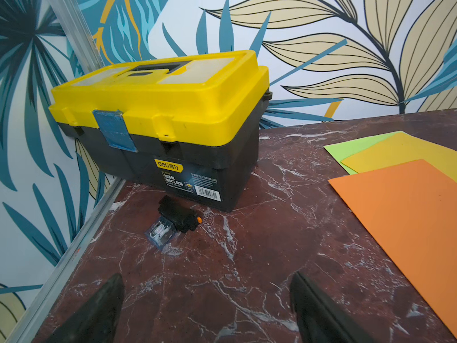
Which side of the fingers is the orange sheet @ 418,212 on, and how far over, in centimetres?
27.1 cm to the right to line up with the orange sheet @ 418,212.
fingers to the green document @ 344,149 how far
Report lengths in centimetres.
It's 37.5 cm.
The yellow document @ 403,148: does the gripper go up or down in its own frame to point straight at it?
For pointing at the yellow document @ 403,148, the required vertical shift in the gripper frame is down.
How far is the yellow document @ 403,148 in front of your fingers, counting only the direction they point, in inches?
9.8 in ahead.
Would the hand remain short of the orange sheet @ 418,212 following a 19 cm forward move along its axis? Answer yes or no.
no
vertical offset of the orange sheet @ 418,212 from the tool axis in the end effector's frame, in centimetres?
The TCP, moving up or down in the end effector's frame to center on the orange sheet @ 418,212, needs to go 6.8 cm down.
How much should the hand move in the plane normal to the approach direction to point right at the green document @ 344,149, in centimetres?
To line the gripper up with the green document @ 344,149 in its own frame, it should move 25.4 cm to the right and 4.0 cm down.
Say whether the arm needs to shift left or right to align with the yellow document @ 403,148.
Right!
